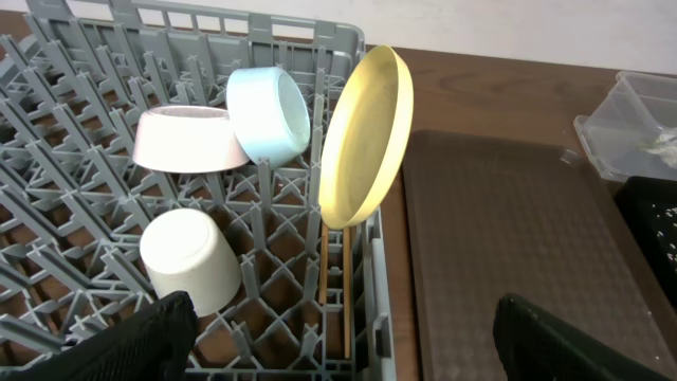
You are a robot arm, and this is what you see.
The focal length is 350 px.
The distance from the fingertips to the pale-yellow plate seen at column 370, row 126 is 0.29 m.
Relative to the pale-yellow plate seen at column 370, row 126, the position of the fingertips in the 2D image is lower.
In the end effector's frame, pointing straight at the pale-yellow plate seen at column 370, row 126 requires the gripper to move down.
